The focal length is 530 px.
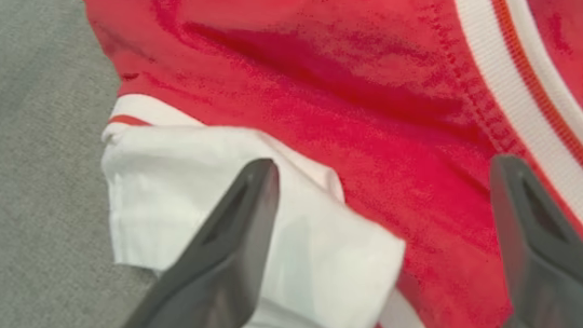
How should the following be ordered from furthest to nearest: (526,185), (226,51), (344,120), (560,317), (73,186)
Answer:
(73,186), (226,51), (344,120), (526,185), (560,317)

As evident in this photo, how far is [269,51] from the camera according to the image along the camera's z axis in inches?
6.81

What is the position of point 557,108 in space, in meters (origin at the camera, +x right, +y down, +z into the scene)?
(0.062, -0.013, 0.118)

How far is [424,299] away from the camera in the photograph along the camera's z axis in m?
0.13

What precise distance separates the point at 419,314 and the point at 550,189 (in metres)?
0.04

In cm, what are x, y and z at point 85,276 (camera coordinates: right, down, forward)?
(-7.2, 3.9, 20.1)

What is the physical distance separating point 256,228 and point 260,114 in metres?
0.08

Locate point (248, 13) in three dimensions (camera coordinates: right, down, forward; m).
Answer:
(-0.014, -0.049, 0.174)

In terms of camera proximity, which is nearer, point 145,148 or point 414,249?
point 414,249

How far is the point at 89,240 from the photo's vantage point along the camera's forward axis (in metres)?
0.21

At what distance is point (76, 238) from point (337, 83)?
11.8cm

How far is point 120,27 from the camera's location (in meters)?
0.22

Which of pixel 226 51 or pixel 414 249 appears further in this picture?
pixel 226 51

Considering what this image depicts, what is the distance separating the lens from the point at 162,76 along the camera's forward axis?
0.20 metres

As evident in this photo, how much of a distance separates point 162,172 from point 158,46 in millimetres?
60

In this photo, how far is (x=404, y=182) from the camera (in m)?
0.15

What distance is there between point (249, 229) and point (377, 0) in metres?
0.08

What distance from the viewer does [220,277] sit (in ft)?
0.28

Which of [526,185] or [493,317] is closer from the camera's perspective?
[526,185]

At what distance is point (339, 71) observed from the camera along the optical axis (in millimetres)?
154

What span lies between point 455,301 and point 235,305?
0.200ft

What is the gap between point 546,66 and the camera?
0.12 m

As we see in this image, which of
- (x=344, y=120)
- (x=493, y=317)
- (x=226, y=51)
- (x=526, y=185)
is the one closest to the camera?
(x=526, y=185)
